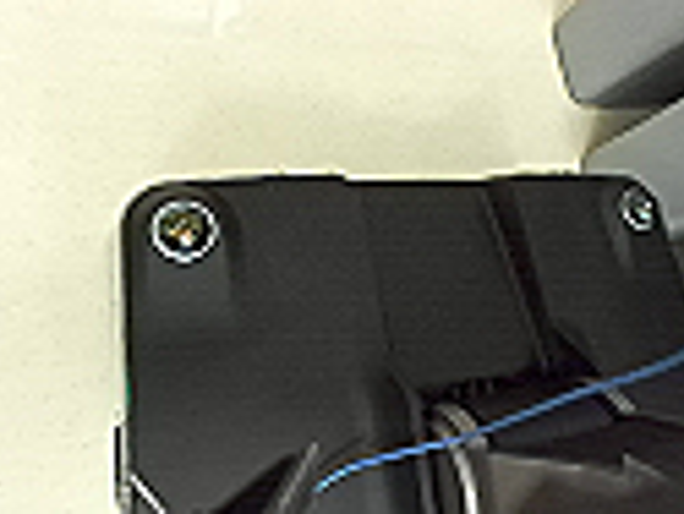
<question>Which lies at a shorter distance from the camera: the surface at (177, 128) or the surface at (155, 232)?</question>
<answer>The surface at (155, 232) is nearer.</answer>
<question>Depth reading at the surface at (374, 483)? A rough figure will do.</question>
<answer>Maybe 41 cm.</answer>
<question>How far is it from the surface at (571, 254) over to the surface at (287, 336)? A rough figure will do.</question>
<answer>Looks like 34 cm.</answer>
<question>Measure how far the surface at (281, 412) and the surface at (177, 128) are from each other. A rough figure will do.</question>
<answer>approx 49 cm</answer>
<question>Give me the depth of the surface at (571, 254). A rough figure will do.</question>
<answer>I'd estimate 55 cm.</answer>
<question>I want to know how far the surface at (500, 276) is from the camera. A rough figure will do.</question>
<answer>It's 56 cm away.</answer>
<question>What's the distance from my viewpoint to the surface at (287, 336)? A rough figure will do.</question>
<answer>45 cm from the camera.</answer>
